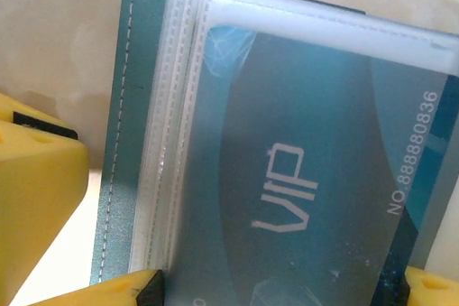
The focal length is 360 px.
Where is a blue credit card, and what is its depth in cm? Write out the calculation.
Pixel: (317, 143)
Opposite edges: (183, 187), (415, 238)
Size in the image = √((415 − 183)² + (238 − 187)²) = 238 px
Actual size ≈ 5.3 cm
Distance from the camera = focal length × actual size ÷ size in the image = 360 × 5.3 ÷ 238 = 8.0 cm
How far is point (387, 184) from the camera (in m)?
0.075
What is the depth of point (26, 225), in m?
0.069
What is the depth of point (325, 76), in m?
0.072
